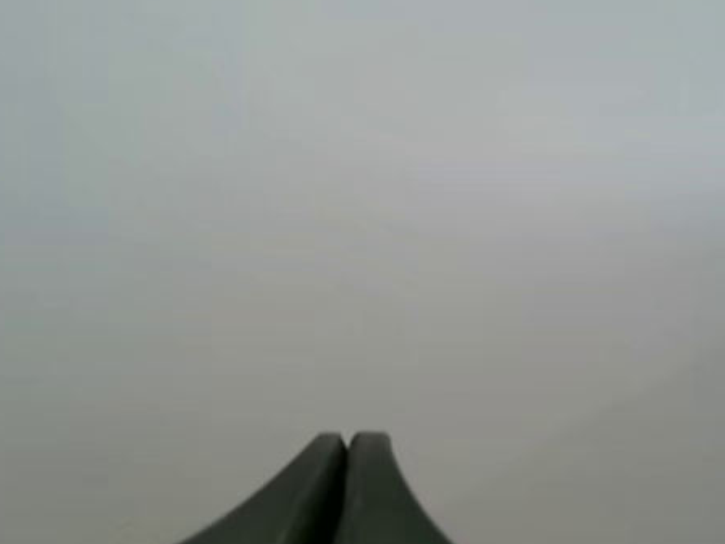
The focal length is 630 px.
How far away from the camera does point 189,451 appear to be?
19.11 inches

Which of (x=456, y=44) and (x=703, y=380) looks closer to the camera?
(x=703, y=380)

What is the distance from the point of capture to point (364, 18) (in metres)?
0.530

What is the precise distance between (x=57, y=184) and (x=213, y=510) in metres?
0.292

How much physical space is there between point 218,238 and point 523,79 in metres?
0.274

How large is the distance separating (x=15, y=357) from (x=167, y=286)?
13.3 centimetres

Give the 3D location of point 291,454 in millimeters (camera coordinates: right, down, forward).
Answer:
(-53, 138, 474)

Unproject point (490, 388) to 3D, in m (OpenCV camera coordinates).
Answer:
(0.095, 0.087, 0.458)

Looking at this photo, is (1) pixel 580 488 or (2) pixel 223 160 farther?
(2) pixel 223 160

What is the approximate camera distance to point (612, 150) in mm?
469

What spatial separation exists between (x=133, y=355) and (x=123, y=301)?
4.4 cm

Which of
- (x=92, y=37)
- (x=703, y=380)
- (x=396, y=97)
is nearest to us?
(x=703, y=380)

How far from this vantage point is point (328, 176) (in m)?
0.504

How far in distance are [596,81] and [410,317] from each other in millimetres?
238

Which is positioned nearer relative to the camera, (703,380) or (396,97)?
(703,380)

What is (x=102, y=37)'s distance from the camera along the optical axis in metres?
0.556

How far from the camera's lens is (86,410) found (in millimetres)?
500

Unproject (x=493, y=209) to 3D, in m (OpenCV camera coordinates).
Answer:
(0.101, -0.049, 0.478)

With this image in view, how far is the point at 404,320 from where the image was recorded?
474 millimetres

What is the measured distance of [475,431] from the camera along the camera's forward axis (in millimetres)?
457

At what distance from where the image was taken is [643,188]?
0.458m

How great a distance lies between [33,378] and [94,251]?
4.32 inches

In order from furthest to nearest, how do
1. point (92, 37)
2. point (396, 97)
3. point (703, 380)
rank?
point (92, 37) > point (396, 97) > point (703, 380)
